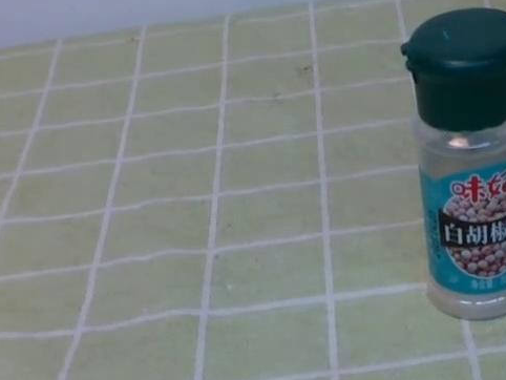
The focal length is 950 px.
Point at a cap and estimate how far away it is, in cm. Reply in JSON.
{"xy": [467, 47], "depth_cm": 27.8}
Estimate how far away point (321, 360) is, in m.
0.333
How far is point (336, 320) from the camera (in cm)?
34.8
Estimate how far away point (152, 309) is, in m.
0.364
